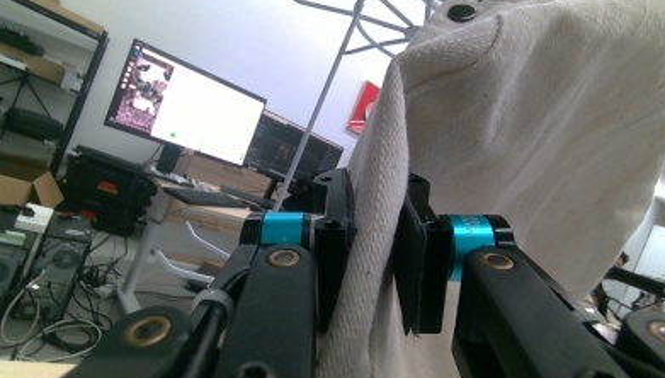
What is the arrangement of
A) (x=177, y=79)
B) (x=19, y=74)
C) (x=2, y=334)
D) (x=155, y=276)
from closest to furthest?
(x=2, y=334) < (x=177, y=79) < (x=155, y=276) < (x=19, y=74)

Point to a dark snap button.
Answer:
(461,12)

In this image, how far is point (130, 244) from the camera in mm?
2475

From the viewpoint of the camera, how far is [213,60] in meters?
2.835

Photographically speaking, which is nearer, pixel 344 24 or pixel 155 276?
pixel 155 276

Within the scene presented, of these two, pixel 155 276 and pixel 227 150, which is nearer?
pixel 227 150

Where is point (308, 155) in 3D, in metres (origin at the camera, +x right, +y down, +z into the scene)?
(-0.134, -0.188, 2.092)

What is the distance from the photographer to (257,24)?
292.1 centimetres

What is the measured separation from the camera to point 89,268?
1808 mm

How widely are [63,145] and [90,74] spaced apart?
0.508 metres

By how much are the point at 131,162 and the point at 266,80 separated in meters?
1.205

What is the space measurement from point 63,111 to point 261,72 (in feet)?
4.729

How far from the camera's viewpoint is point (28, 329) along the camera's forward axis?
1.303 metres

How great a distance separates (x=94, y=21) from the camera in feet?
8.090

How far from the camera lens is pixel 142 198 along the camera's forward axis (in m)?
2.496

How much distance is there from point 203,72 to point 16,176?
139.6 centimetres

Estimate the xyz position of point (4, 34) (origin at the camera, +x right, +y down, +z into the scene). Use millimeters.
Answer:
(-2021, -949, 2258)

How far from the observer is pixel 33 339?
4.208 ft
